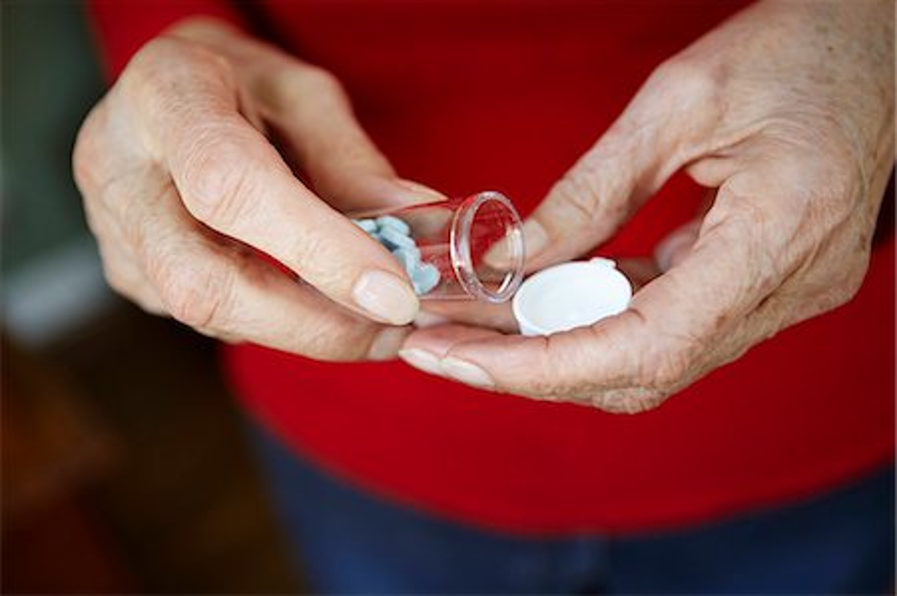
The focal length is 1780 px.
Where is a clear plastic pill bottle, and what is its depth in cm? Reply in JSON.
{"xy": [455, 246], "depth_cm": 41.9}
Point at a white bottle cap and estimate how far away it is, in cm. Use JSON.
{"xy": [571, 296], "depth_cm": 43.3}
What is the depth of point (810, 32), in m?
0.417
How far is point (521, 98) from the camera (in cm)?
47.5
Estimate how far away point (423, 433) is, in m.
0.500
